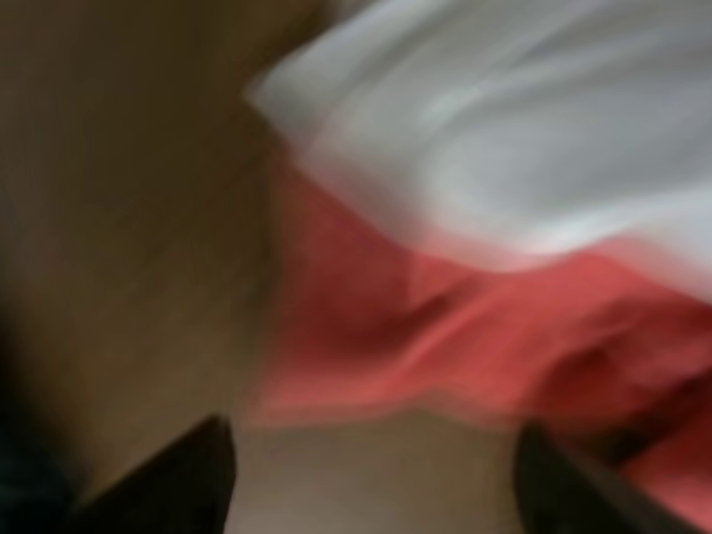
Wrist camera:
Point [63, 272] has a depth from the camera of 21 cm.
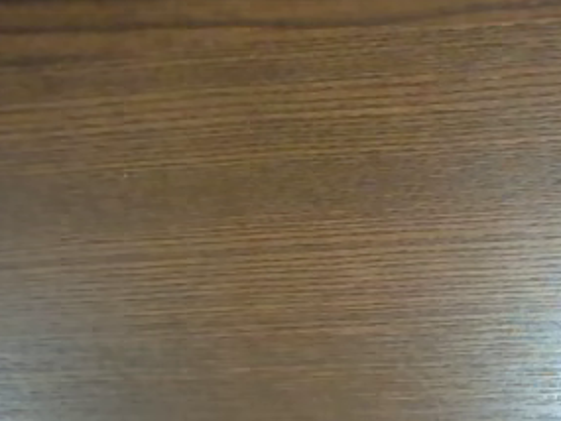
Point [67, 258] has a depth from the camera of 24 cm.
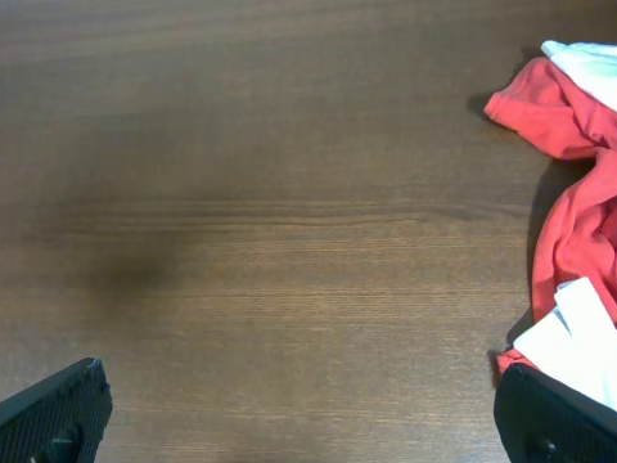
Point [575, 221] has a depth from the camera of 38 cm.
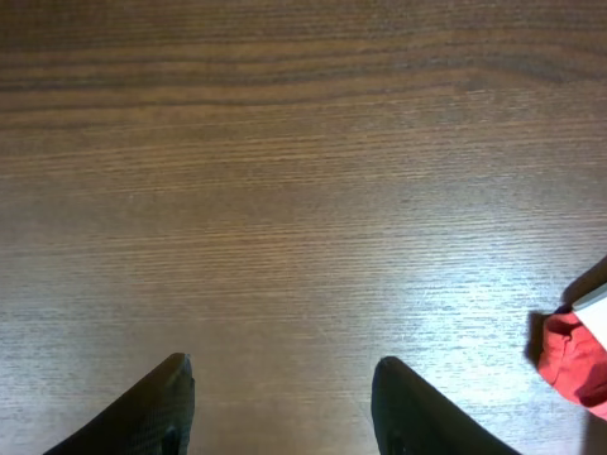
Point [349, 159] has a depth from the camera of 21 cm.
